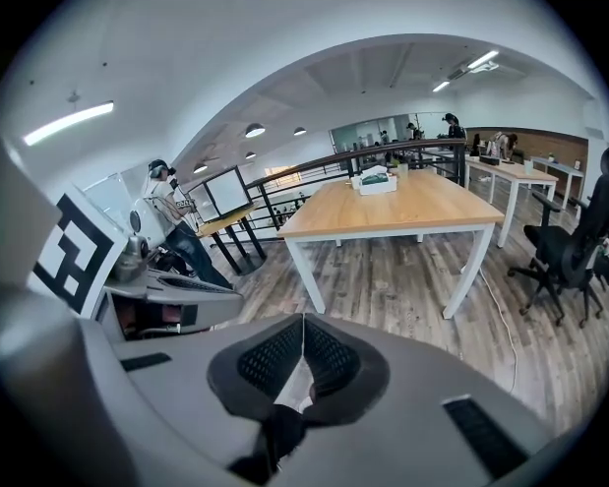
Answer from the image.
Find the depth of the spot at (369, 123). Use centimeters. It's 471.3 centimeters away.
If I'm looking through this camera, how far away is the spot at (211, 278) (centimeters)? Around 139.9 centimeters.
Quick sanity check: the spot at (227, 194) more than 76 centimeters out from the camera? yes
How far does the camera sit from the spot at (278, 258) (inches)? Approximately 76.9 inches.
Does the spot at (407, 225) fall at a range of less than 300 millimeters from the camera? no
